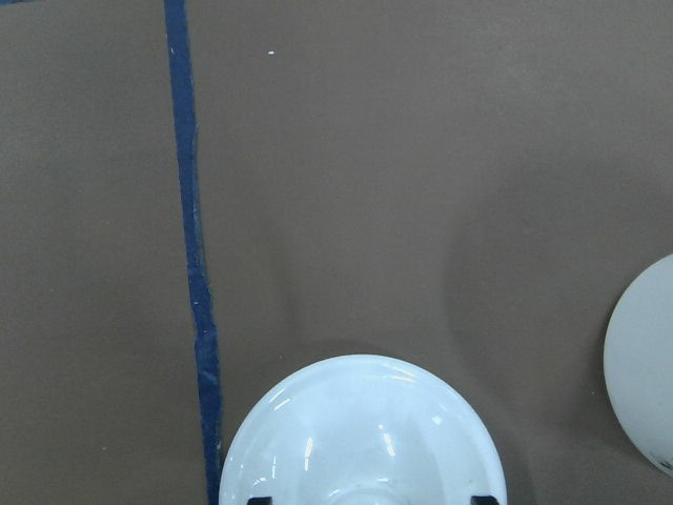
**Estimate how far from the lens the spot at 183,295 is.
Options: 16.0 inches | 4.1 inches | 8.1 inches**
8.1 inches

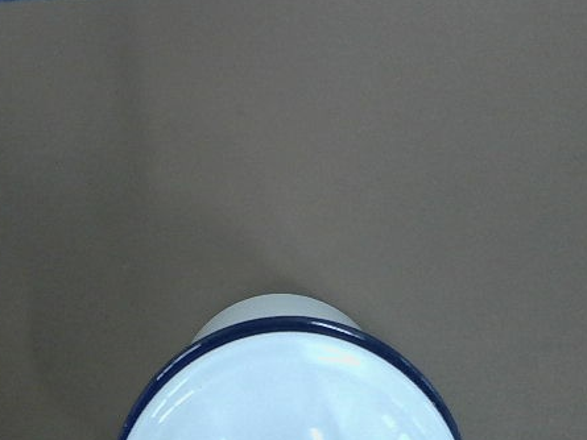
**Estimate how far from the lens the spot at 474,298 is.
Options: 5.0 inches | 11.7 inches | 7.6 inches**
11.7 inches

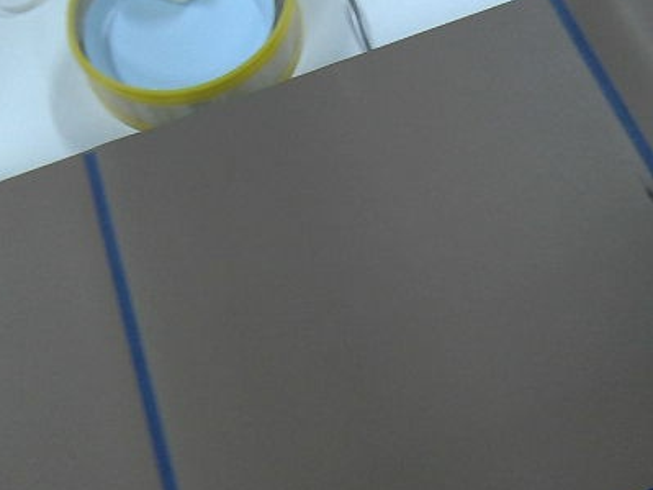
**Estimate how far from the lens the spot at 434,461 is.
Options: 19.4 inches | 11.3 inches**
19.4 inches

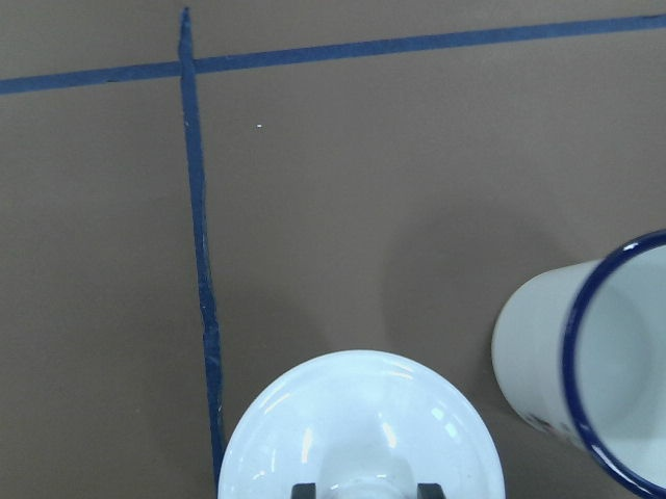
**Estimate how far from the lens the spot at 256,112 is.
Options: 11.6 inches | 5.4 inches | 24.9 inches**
11.6 inches

